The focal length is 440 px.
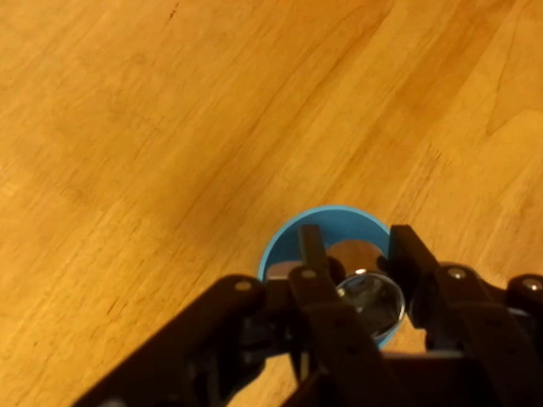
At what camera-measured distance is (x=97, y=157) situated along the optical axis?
0.283 metres

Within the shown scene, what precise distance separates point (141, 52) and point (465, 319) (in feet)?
0.866

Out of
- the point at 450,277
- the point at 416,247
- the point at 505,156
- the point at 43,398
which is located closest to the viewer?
the point at 450,277

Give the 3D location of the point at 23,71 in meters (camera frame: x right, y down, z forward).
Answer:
(-0.154, -0.083, 0.281)

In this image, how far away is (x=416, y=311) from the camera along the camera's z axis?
140 mm

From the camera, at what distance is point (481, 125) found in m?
0.322

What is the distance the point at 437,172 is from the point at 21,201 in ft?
0.900

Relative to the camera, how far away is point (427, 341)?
134mm

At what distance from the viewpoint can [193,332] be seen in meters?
0.099

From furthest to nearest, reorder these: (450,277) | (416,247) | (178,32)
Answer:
(178,32)
(416,247)
(450,277)

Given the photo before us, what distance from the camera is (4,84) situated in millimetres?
279

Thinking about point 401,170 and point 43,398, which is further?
point 401,170

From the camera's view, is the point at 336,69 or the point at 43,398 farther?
the point at 336,69

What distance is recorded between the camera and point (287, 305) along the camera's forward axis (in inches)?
4.69

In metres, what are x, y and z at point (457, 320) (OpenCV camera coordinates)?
(0.043, 0.027, 0.102)

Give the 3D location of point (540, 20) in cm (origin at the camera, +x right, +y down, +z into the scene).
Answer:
(20.6, -14.0, 33.6)

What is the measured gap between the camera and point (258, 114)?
300 millimetres

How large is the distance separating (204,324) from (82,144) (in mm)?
218

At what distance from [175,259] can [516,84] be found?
0.910 ft

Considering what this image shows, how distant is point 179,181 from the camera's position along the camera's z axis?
28.9cm

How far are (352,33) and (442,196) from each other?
13.2 cm

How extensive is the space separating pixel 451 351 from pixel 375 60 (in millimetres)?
253

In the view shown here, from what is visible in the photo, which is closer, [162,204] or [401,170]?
[162,204]
